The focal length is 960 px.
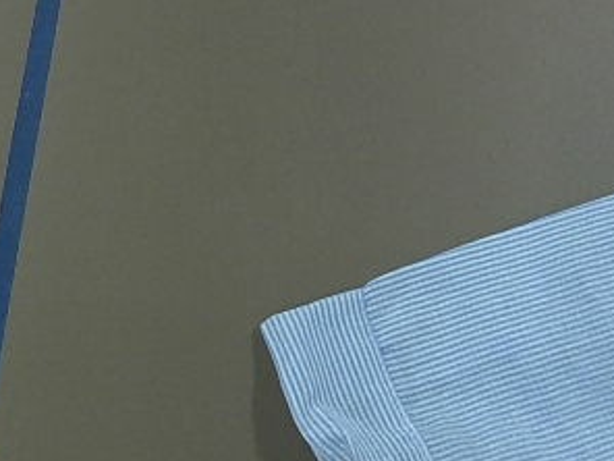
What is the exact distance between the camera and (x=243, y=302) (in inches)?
15.01

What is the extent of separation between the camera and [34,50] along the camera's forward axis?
40.3 centimetres

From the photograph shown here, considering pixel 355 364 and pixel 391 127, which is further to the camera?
pixel 391 127

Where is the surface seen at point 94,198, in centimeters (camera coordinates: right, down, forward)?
(-8.6, -1.3, 38.7)

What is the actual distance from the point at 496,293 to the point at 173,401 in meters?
0.136

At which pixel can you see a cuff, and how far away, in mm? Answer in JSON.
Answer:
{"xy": [364, 441], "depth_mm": 354}

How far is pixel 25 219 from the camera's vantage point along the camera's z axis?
0.381 metres

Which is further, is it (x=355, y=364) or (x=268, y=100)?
(x=268, y=100)

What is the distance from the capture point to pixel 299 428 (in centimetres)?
35.4

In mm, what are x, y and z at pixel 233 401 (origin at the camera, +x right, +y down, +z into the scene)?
(-28, 65, 369)

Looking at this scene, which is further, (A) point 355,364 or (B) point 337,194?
(B) point 337,194

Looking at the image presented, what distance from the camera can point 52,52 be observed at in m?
0.404

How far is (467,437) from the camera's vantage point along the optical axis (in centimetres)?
36.9

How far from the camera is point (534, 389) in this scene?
38.3 centimetres

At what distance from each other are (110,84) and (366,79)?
0.109 meters

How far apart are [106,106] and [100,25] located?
0.038m

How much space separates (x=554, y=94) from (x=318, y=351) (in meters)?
0.159

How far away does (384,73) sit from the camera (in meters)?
0.419
